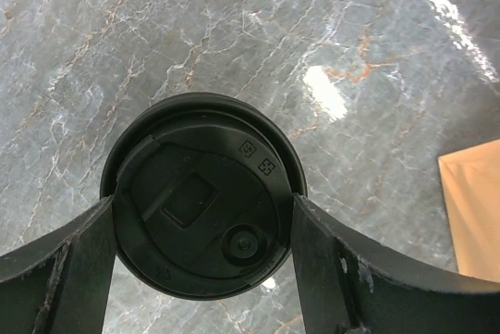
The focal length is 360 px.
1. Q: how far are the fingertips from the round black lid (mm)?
15mm.
